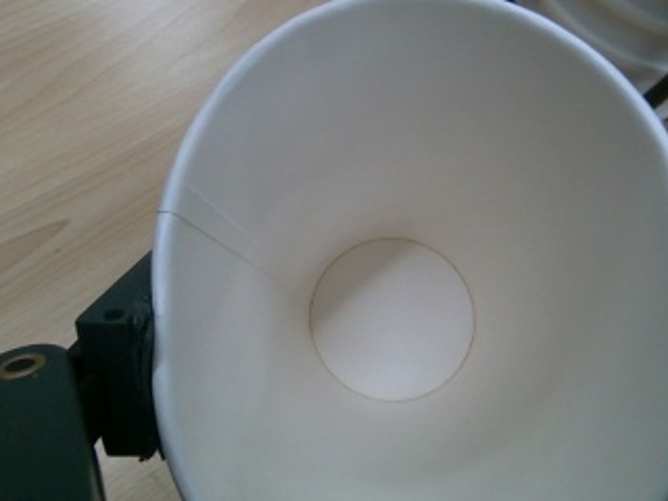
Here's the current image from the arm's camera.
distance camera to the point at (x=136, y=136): 21.4cm
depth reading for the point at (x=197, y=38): 24.1cm
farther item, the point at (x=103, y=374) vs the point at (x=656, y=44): The point at (x=656, y=44)
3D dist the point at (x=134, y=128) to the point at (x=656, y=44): 26.5cm
